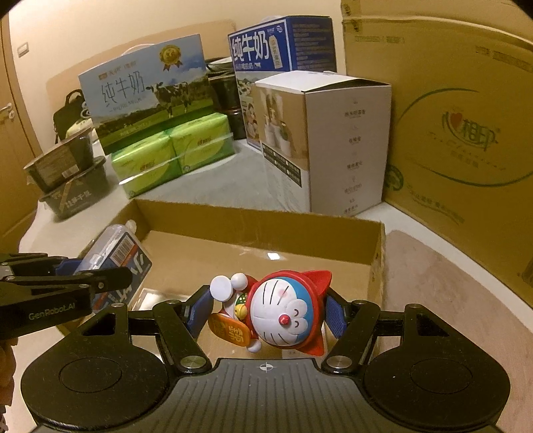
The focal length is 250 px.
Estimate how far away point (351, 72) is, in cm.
28.6
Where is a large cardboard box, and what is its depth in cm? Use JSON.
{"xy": [191, 244], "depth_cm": 33.4}
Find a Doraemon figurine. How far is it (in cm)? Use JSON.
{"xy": [280, 308], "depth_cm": 11.0}
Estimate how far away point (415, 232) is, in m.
0.30
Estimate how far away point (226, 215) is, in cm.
29.0
